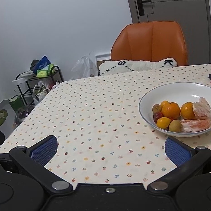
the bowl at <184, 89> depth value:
0.410 m
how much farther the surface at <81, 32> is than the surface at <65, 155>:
1.436 m
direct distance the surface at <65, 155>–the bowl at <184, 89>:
0.339 m
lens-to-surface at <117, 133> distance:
0.374 m
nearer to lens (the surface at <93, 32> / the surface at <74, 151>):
the surface at <74, 151>
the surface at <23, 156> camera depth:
0.078 m
